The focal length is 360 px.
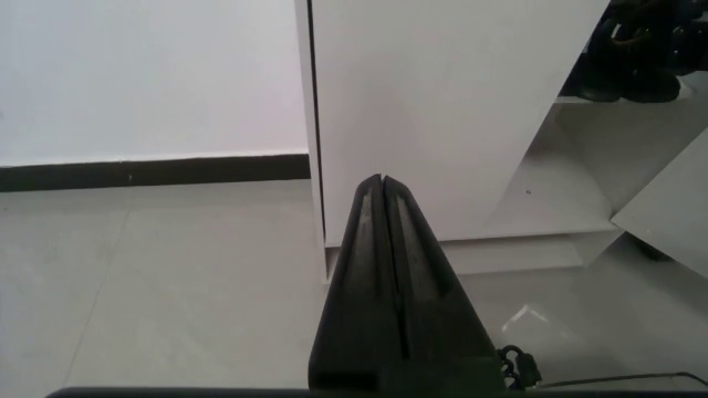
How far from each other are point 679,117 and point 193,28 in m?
0.600

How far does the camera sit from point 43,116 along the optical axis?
21.50 inches

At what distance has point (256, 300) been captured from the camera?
551 millimetres

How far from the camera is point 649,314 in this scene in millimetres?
571

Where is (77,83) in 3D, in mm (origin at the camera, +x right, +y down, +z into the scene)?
(-391, -172, 514)

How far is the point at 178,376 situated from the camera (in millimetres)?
483

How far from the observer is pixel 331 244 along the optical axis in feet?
1.536

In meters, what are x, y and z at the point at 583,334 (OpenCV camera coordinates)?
(0.361, 0.203, 0.548)

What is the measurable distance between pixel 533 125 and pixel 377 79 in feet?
0.540

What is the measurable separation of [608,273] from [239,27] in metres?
0.705

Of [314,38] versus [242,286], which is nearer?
[314,38]

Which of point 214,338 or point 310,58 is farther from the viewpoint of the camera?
point 214,338

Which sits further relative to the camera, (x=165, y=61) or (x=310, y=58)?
(x=165, y=61)

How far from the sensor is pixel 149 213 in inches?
24.78

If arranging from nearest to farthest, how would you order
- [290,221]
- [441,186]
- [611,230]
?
[441,186]
[611,230]
[290,221]

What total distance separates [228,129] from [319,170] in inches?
11.83

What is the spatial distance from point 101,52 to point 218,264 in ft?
1.124

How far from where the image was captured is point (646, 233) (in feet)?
1.553

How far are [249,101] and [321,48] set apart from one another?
32.9 cm

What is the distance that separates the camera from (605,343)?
0.541 m

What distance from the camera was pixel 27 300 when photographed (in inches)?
21.11

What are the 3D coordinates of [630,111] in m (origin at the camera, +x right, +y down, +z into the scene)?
(0.370, -0.122, 0.468)

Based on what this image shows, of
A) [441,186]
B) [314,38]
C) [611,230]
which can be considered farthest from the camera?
[611,230]
